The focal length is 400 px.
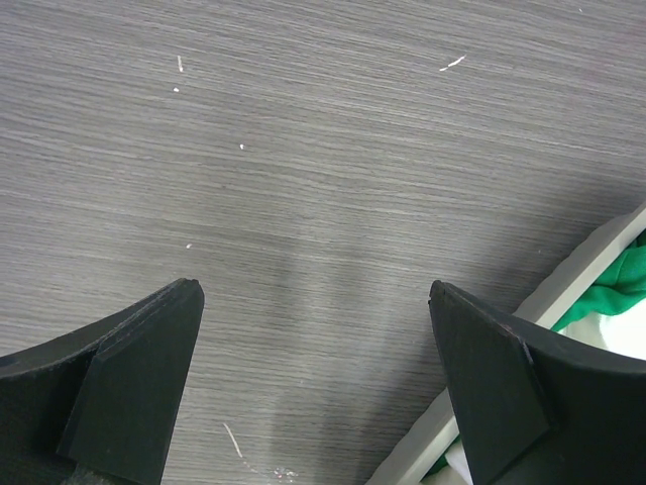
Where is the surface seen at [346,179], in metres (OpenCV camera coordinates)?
(0.015, -0.044, 0.265)

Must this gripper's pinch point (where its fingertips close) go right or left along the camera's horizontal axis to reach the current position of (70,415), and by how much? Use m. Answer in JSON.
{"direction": "left", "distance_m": 0.044}

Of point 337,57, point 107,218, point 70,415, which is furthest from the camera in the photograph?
point 337,57

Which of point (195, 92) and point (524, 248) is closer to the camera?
point (195, 92)

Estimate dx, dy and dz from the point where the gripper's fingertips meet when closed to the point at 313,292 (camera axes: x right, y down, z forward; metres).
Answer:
(-0.004, 0.013, 0.109)

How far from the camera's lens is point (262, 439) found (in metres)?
0.248

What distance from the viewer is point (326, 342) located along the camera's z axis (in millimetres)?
257

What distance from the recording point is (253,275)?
0.833ft

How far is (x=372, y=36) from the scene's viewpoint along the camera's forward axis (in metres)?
0.274

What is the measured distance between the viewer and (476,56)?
0.282 m

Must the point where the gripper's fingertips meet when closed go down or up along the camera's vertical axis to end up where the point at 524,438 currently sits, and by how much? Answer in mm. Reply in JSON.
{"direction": "down", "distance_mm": 23}

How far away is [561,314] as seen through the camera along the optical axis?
0.211 m

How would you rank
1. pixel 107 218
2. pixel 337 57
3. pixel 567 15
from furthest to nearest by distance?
pixel 567 15, pixel 337 57, pixel 107 218

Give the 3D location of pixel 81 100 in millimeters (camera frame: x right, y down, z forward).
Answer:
(-153, -91, 248)

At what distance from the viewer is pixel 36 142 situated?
0.243m

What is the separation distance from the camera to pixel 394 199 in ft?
0.880

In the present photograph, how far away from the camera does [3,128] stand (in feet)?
0.790

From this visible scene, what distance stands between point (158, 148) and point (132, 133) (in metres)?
0.019

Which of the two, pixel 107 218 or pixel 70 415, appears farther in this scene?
pixel 107 218

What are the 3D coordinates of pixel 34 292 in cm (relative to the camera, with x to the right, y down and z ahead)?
(-17.5, 2.9, 23.7)

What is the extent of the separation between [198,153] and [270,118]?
2.04 inches

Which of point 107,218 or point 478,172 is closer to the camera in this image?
point 107,218

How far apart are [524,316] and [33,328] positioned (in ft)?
0.965

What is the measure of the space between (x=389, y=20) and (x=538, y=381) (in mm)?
271

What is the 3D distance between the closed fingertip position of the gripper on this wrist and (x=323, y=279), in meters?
0.110

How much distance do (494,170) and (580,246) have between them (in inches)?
3.07

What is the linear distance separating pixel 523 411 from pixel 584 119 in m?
0.285
